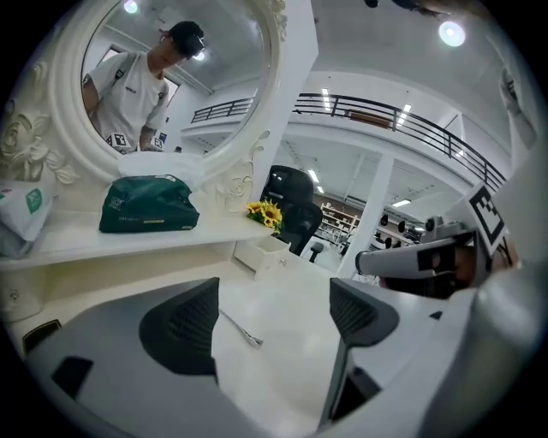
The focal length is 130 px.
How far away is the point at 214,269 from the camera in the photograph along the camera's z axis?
0.887ft

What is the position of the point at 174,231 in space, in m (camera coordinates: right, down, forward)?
(-0.173, 0.021, 0.186)

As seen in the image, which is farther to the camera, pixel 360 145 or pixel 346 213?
pixel 346 213

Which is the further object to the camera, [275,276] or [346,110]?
[346,110]

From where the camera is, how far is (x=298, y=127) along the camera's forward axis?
233.9 cm

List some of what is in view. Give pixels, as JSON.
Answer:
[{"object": "dark green pouch", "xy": [147, 204]}]

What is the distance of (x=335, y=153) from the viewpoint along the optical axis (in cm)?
265.0

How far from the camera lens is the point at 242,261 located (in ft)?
1.07

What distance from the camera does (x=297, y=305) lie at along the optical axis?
0.816 feet

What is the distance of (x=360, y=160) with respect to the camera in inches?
94.35

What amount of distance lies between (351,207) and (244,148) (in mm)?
5784

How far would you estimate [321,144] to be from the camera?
242.2 cm

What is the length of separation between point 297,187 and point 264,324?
618 millimetres

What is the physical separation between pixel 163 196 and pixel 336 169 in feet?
13.98

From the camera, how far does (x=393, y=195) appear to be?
314.9 centimetres

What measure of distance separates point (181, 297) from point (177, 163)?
0.755 ft

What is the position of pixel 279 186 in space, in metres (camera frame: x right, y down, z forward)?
(0.017, -0.169, 0.671)
